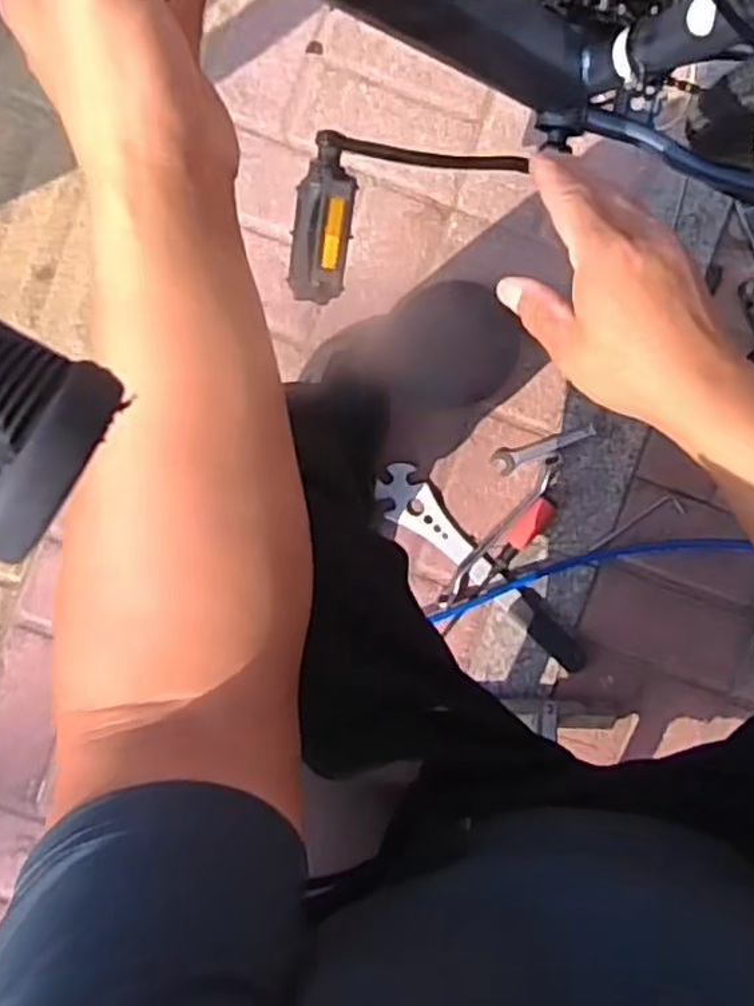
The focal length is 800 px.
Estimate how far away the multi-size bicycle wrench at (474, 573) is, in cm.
92.9
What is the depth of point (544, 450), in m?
0.927
